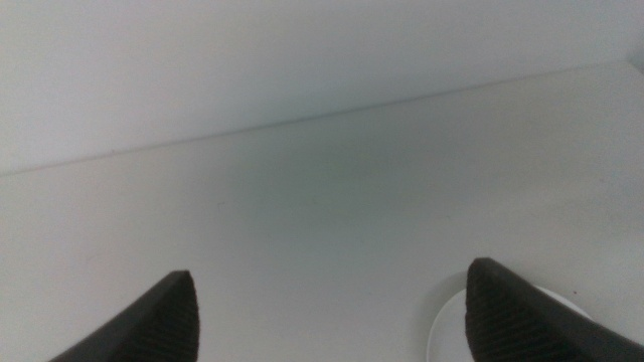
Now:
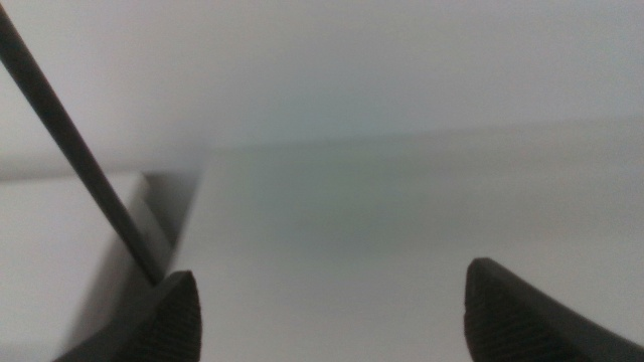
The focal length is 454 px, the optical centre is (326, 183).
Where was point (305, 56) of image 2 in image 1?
[85, 82]
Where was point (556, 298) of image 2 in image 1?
[350, 300]
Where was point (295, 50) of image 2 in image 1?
[72, 77]
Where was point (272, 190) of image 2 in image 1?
[67, 230]
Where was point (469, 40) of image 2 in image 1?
[259, 61]
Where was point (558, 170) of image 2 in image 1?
[351, 176]
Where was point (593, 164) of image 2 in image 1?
[379, 167]
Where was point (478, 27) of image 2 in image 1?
[266, 49]
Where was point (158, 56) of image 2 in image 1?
out of view
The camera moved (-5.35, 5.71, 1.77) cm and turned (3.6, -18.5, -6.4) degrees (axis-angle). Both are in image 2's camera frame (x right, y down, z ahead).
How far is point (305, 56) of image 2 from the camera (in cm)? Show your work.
In image 1: (85, 82)
Lens distortion: small
Corrected for the turn = (85, 82) rotated by (-3.6, 18.5, 6.4) degrees = (261, 105)
Disparity in y = 105 - 56 = 49 px
Pixels from centre = 105 - 183 = -78 px
Depth = (focal length · move down - pixels from centre · move ahead) / disparity = (454 · 5.71 - (-78) · 1.77) / 49 = (2592.34 - (-138.06)) / 49 = 2730.4 / 49 = 55.7 cm
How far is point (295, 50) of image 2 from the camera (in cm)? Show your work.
In image 1: (72, 77)
Lens distortion: small
Corrected for the turn = (72, 77) rotated by (-3.6, 18.5, 6.4) degrees = (252, 100)
Disparity in y = 100 - 50 = 50 px
Pixels from centre = 100 - 183 = -83 px
Depth = (focal length · move down - pixels from centre · move ahead) / disparity = (454 · 5.71 - (-83) · 1.77) / 50 = (2592.34 - (-146.91)) / 50 = 2739.25 / 50 = 54.8 cm
